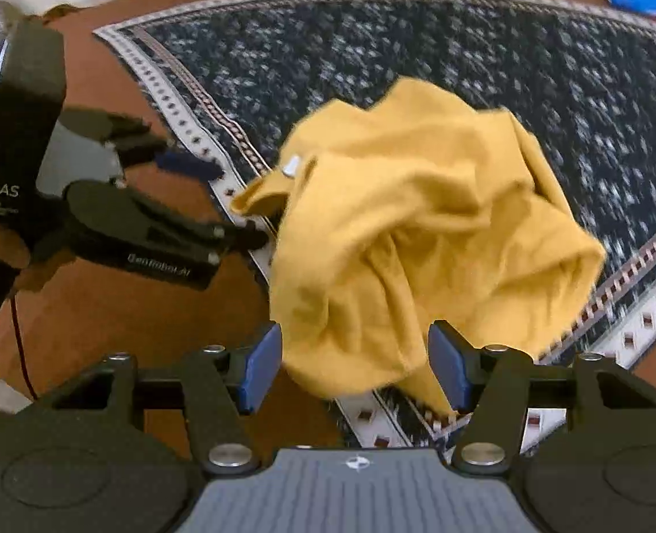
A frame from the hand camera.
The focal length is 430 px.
The patterned cloth at 518,50 has a depth from the camera of 36 centimetres.
From where the picture was taken, the spot at 91,288 is about 31 centimetres away.
The patterned cloth at 518,50 and the spot at 72,289 are 46 centimetres apart.
The spot at 397,41 has a depth from the camera of 39 centimetres.
Measured in 3D, the distance from the spot at 91,288 to the spot at 125,47 is 40 centimetres.
The spot at 139,397 lies at roughly 8 centimetres from the camera.
The estimated depth of the spot at 614,239 from the camera is 25 centimetres.
